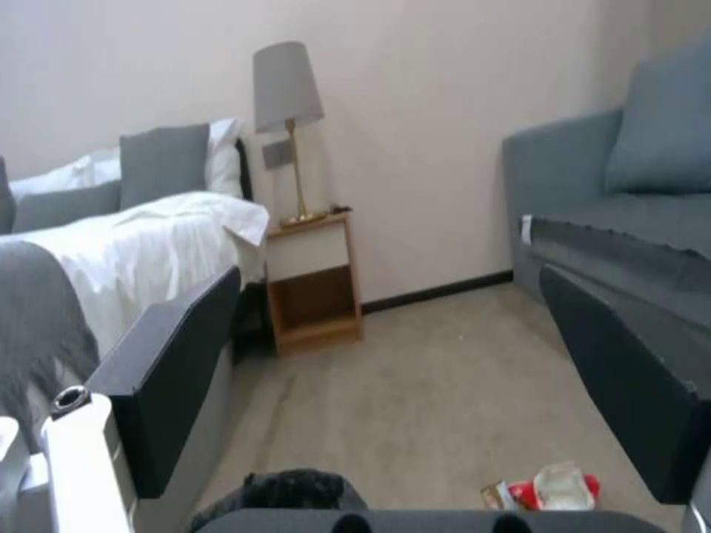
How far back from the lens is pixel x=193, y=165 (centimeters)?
Approximately 156.7 cm.

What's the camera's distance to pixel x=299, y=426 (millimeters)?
The camera is 1146 mm from pixel x=299, y=426.

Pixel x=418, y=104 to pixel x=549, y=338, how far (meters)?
Around 1.052 m, point to point.

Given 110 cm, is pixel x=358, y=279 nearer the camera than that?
no

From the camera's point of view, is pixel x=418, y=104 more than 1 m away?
yes

